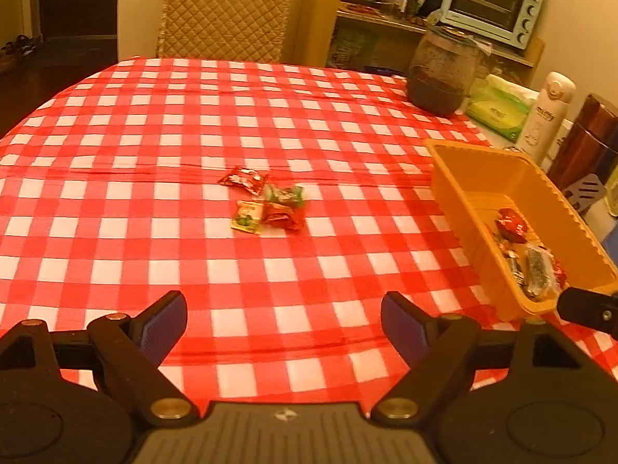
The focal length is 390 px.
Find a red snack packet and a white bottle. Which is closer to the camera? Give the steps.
Red snack packet: pixel (244, 177), depth ≈ 44.8 cm
White bottle: pixel (550, 109), depth ≈ 57.4 cm
Comparison: 44.8 < 57.4
Answer: red snack packet
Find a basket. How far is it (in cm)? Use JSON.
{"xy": [475, 180], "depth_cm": 51.9}
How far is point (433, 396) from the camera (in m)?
0.062
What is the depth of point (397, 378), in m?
0.296
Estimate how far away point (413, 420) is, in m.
0.055
